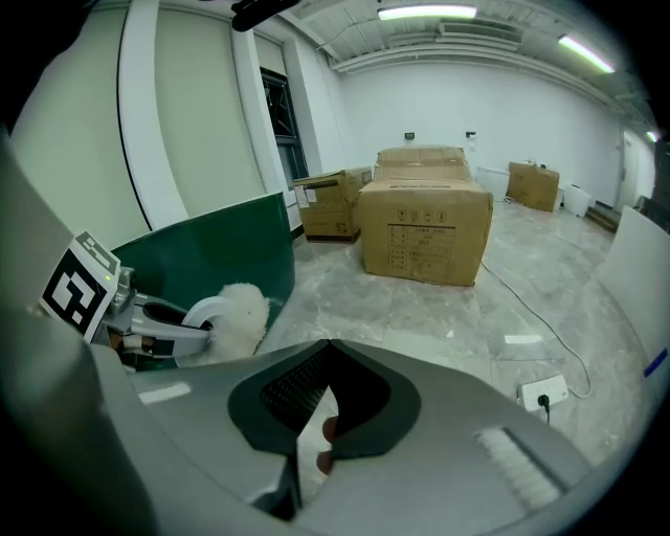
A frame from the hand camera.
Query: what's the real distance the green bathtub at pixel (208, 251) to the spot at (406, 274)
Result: 0.79 metres
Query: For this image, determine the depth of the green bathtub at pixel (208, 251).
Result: 0.34 metres
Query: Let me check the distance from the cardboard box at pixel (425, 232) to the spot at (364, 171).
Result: 0.95 metres
